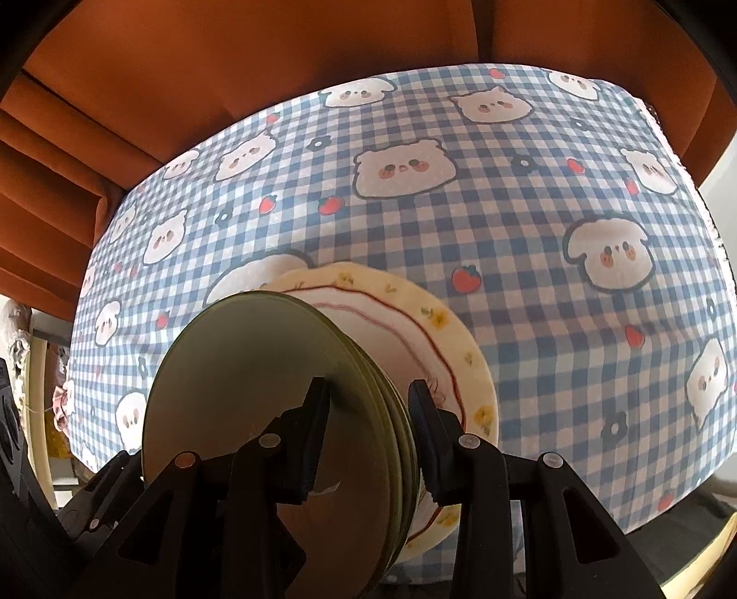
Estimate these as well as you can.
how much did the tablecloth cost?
can't tell from the photo

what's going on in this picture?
a black gripper is holding a few green dishes over a floral-rimmed plate on a blue and white checked tablecloth with cartoon animal faces.

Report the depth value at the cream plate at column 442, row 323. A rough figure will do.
Roughly 6 inches from the viewpoint.

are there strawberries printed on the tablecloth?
yes, little red ones

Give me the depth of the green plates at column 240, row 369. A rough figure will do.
About 5 inches from the camera.

